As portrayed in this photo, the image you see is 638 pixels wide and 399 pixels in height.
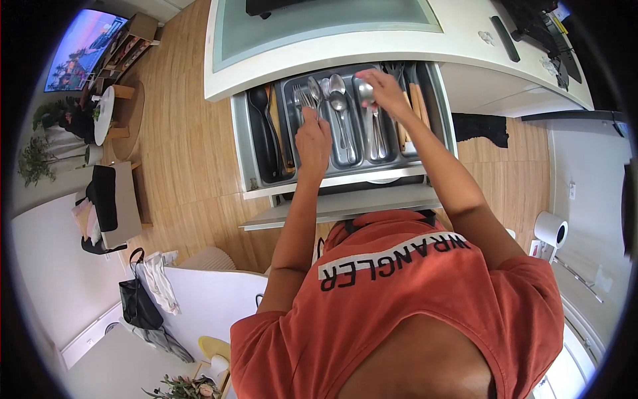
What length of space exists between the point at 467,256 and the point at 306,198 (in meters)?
0.271

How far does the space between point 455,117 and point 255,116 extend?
4.009 feet

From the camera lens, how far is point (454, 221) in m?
0.302

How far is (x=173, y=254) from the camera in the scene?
2.533ft

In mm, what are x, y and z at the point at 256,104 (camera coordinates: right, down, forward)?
(-184, -287, 475)

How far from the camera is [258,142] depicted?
1.620 ft

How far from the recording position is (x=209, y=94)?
37.4 centimetres

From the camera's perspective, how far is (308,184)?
359 millimetres

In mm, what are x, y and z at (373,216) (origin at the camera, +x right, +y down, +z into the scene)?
(102, 12, 422)

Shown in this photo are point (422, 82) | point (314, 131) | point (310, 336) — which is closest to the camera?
point (310, 336)

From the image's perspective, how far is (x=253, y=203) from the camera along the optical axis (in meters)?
1.329

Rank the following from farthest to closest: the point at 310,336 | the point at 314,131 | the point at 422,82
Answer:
the point at 422,82, the point at 314,131, the point at 310,336

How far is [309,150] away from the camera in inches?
13.61

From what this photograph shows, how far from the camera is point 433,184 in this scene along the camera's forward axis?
0.323 meters

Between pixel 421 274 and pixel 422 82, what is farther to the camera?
pixel 422 82

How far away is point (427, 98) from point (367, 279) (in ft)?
1.578

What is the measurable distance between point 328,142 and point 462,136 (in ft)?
3.969

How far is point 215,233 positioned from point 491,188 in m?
2.123

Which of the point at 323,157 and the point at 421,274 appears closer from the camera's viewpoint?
the point at 421,274

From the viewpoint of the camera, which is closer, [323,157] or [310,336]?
[310,336]

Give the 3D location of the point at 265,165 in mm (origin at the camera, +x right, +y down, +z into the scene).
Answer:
(-155, -120, 518)

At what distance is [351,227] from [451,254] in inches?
10.05

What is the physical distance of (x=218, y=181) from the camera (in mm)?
1387
